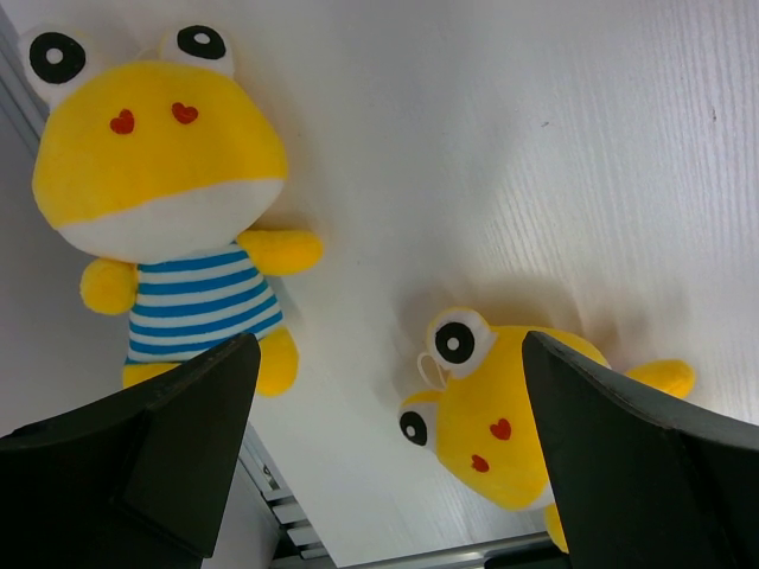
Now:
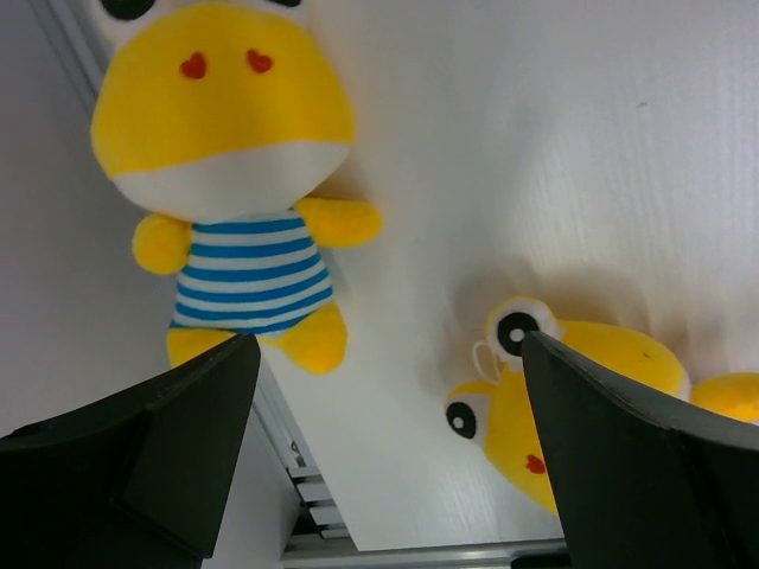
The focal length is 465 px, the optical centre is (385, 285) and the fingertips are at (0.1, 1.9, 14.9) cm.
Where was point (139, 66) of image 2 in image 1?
[72, 126]
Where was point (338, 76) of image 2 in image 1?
[270, 117]
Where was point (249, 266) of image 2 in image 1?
[197, 299]
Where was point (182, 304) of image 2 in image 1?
[134, 341]
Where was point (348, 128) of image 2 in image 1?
[280, 165]
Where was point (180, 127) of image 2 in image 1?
[115, 178]
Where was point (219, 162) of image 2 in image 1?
[156, 207]
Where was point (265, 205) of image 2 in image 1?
[207, 242]
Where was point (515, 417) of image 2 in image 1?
[459, 421]
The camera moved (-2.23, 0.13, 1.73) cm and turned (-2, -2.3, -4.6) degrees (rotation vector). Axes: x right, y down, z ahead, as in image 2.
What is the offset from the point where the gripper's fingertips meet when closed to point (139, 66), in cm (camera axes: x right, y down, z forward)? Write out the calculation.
Same point in image 1: (72, 126)
Lens distortion: small
Corrected for the turn = (72, 126) rotated by (2, 2.3, 4.6) degrees = (109, 88)
Disparity in x = 109 - 139 = -30 px
Pixels from centre = 109 - 385 = -276 px
Depth = (focal length × move right - pixels from centre × move ahead) / disparity = (465 × (-2.23) - (-276) × 1.73) / (-30) = (-1036.95 - (-477.48)) / (-30) = -559.47 / (-30) = 18.6 cm
Right of the camera ≈ -10.0 cm
Down from the camera ≈ -8.9 cm
From the fingertips = (right, down, depth) - fingertips = (-10.0, -8.9, 18.6) - (0.1, 1.9, 14.9) = (-10.1, -10.8, 3.7) cm
Between the fingers? no
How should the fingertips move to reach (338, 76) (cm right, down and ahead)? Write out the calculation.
Same point in image 1: (270, 117)
Lens distortion: small
Corrected for the turn = (270, 117) rotated by (2, 2.3, 4.6) degrees = (303, 92)
Disparity in x = 303 - 338 = -35 px
Pixels from centre = 303 - 385 = -82 px
Depth = (focal length × move right - pixels from centre × move ahead) / disparity = (465 × (-2.23) - (-82) × 1.73) / (-35) = (-1036.95 - (-141.86)) / (-35) = -895.09 / (-35) = 25.6 cm
Right of the camera = (x - centre x) × depth / focal length = (338 - 385) × 25.6 / 465 = -2.6 cm
Down from the camera = (y - centre y) × depth / focal length = (76 - 285) × 25.6 / 465 = -11.5 cm
From the fingertips = (right, down, depth) - fingertips = (-2.6, -11.5, 25.6) - (0.1, 1.9, 14.9) = (-2.7, -13.4, 10.7) cm
Between the fingers? no
